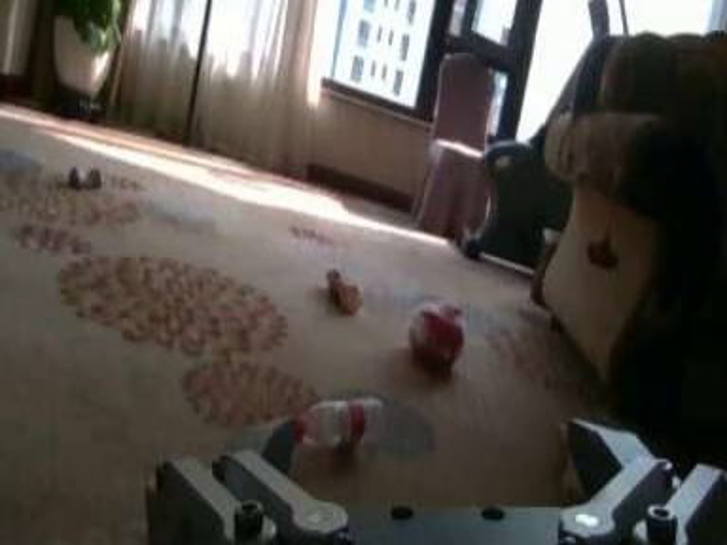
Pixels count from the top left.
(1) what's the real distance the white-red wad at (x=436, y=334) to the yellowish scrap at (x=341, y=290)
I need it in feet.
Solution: About 1.2 feet.
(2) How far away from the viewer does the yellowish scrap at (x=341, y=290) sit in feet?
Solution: About 6.3 feet.
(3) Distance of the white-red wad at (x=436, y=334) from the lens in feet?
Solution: About 5.4 feet.
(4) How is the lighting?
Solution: The room is dim, with bright daylight coming through the windows.
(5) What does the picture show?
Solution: A gripper faces a patterned carpet with a bottle and a few other small items scattered on it, with chairs, curtains and windows beyond.
